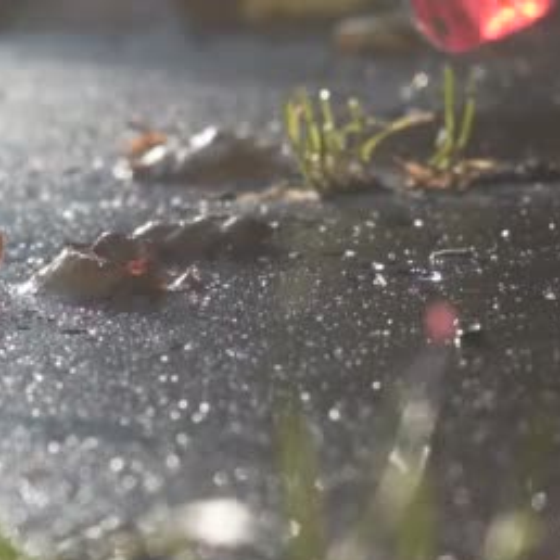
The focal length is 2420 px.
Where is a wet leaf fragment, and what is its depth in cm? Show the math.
Location: (148, 259)
Edge pixels: (22, 289), (272, 228)
Apparent span = √((272 - 22)² + (289 - 228)²) = 257 px
Actual span ≈ 7.0 cm
Distance from the camera = focal length · actual span / apparent span = 2420 · 7.0 / 257 = 65.9 cm
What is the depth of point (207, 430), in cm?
52.6
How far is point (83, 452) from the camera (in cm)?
51.6
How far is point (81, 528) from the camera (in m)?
0.48
